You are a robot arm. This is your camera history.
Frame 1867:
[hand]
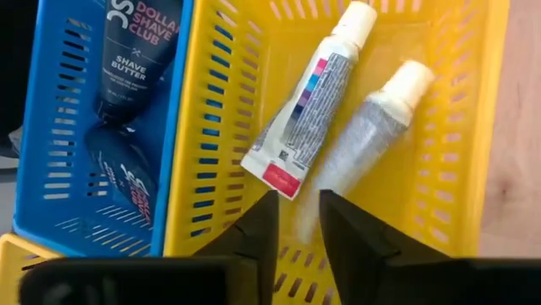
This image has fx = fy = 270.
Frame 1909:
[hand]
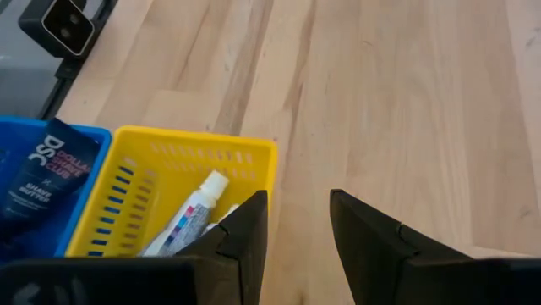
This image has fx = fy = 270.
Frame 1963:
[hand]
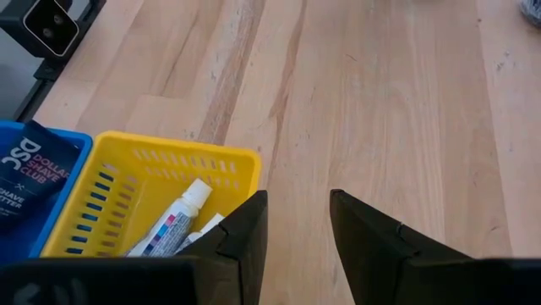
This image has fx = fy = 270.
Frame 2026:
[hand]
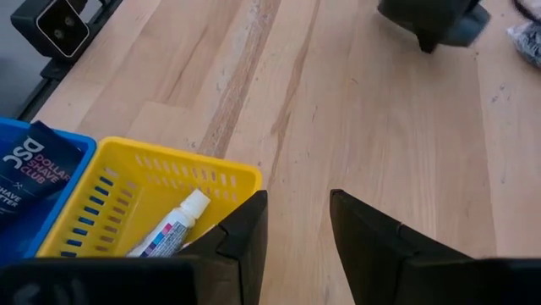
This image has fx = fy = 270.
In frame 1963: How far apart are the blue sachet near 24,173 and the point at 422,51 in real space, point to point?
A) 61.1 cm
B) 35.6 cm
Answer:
B
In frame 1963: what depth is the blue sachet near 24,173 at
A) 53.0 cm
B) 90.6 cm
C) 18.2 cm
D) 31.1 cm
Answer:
C
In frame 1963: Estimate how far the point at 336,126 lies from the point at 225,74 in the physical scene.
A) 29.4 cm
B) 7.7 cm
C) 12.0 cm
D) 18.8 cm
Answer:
C
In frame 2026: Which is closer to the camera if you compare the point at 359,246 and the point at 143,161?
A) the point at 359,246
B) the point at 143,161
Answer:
A
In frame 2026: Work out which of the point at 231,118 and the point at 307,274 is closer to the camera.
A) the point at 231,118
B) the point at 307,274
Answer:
B
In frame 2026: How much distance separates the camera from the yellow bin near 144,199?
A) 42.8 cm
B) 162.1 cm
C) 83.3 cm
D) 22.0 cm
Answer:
D
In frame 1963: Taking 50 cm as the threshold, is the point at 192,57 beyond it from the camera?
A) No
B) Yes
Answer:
A
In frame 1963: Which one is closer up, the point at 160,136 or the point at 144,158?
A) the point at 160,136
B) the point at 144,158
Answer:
B
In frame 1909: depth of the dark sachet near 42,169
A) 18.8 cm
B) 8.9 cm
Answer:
A
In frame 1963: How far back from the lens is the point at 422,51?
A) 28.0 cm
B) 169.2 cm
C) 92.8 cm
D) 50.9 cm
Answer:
A
